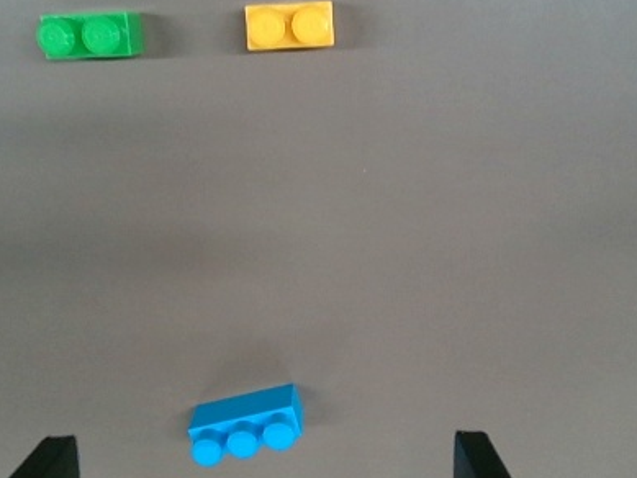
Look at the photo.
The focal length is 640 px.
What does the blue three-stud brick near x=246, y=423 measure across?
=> About 2.2 in
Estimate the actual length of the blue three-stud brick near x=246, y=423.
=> About 4.0 in
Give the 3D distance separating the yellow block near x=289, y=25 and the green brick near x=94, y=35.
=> About 5.4 in
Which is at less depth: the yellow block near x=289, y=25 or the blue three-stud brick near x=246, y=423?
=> The yellow block
